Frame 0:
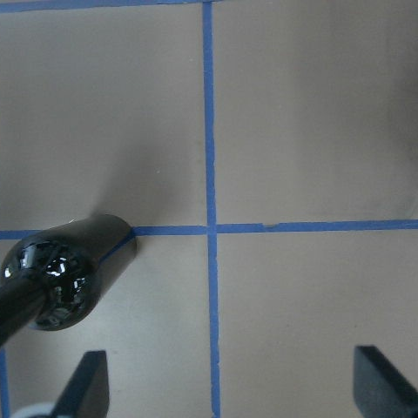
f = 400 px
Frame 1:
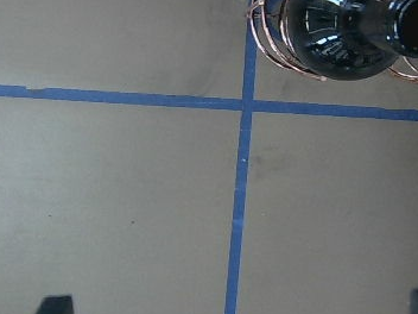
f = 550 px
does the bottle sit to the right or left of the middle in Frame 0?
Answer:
left
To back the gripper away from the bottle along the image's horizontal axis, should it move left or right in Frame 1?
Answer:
left
